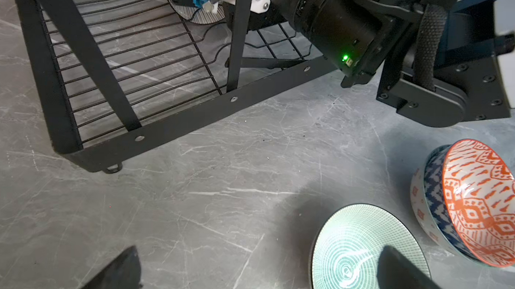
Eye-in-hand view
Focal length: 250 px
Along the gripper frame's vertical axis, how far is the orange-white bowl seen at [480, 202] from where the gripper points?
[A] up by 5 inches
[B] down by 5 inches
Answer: [B] down by 5 inches
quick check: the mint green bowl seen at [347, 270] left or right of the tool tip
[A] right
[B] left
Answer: [A] right
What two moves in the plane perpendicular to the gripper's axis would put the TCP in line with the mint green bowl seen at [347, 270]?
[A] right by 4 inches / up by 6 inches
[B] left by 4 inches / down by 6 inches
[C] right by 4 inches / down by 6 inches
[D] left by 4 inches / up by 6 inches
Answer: [C] right by 4 inches / down by 6 inches
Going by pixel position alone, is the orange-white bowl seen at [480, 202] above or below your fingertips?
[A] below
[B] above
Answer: [B] above
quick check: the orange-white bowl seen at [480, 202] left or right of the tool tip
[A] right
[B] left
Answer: [A] right
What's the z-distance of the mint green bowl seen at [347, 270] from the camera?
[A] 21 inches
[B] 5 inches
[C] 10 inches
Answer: [C] 10 inches
